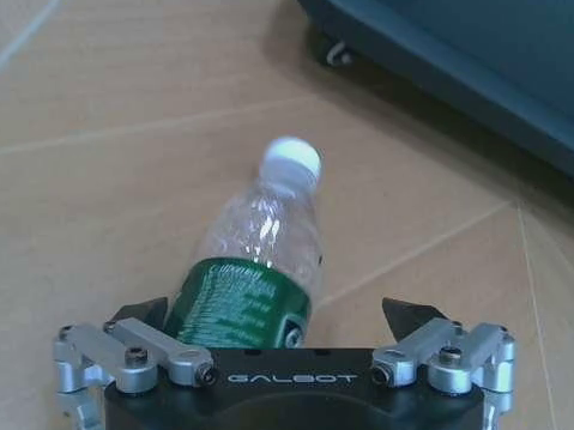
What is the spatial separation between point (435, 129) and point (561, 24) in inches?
6.68

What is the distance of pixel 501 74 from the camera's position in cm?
34.1

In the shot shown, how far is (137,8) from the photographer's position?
0.320 metres

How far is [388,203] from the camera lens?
0.344 meters

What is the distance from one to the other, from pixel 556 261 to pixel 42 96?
406 mm

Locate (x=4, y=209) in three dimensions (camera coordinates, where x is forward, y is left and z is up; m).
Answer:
(0.213, 0.134, 0.003)

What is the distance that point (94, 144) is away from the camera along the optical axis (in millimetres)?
252

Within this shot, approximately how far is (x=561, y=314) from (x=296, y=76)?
274 mm

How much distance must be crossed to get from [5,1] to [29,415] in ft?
0.786

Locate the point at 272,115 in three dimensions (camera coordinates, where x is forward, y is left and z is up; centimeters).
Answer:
(33.1, 1.1, 7.0)

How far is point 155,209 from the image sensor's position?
0.252 m

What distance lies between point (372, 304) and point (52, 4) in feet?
0.911

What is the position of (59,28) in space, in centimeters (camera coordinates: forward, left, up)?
(27.9, 14.3, 11.7)

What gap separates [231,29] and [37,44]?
0.480ft

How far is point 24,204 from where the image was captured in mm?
218

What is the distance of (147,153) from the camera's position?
266 mm

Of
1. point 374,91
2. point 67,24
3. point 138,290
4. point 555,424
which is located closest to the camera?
point 138,290

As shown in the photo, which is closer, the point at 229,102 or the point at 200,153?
the point at 200,153

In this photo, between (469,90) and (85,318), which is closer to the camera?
(85,318)

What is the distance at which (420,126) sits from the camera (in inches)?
16.17

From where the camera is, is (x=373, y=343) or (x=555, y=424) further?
(x=555, y=424)

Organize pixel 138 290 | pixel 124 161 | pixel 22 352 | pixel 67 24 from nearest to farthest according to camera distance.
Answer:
pixel 22 352 → pixel 138 290 → pixel 124 161 → pixel 67 24

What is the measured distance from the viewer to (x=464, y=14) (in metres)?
0.359
